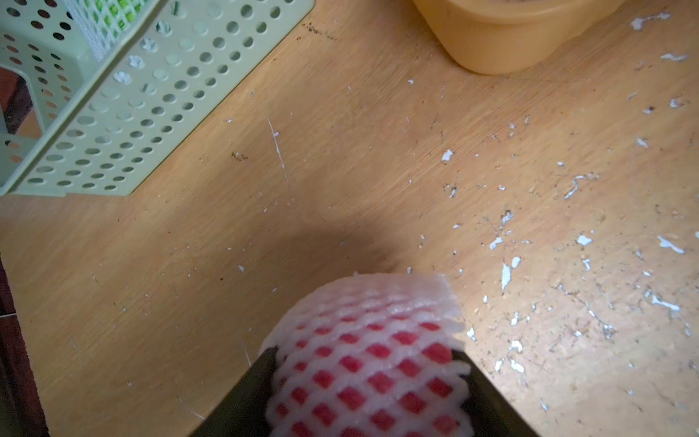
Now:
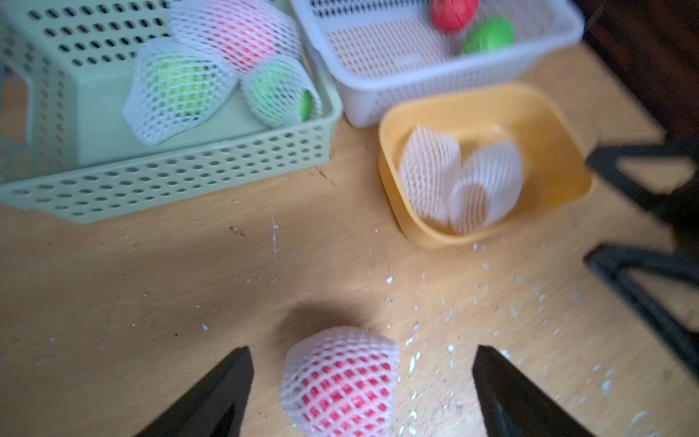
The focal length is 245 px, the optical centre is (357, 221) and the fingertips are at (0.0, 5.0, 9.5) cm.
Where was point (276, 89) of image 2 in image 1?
out of view
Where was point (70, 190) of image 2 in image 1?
[69, 166]
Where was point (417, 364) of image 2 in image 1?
[515, 275]
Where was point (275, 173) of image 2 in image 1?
[254, 61]
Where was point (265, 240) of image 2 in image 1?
[269, 156]
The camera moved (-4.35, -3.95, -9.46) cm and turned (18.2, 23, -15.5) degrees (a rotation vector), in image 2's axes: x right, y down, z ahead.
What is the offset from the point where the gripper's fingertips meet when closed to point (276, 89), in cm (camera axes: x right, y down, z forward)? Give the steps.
Same point in image 1: out of view, so can't triangulate
Depth ≈ 25.1 cm
Right of the camera ≈ -8.4 cm
Down from the camera ≈ -12.6 cm
From the fingertips = (right, down, depth) − fingertips = (-8.4, -12.6, 25.1) − (0.0, 5.0, 9.5) = (-8.4, -17.6, 15.6) cm
Between the fingers? no
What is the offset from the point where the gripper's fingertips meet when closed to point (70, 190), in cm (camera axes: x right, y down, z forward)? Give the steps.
Same point in image 1: (69, 166)
Lens distortion: small
Without the rotation = (69, 166) rotated by (-18.2, -23, 15.5) degrees = (-270, 75)
Parallax in x = -270 − 70 = -340 px
Pixels from centre = -270 − 357 = -627 px
Depth = (focal length × move right − pixels from centre × move ahead) / parallax = (245 × (-4.35) − (-627) × (-9.46)) / (-340) = (-1065.75 − 5931.42) / (-340) = -6997.17 / (-340) = 20.6 cm
Right of the camera ≈ -24.2 cm
Down from the camera ≈ -2.4 cm
From the fingertips = (right, down, depth) − fingertips = (-24.2, -2.4, 20.6) − (0.0, 5.0, 9.5) = (-24.2, -7.4, 11.1) cm
Between the fingers? no
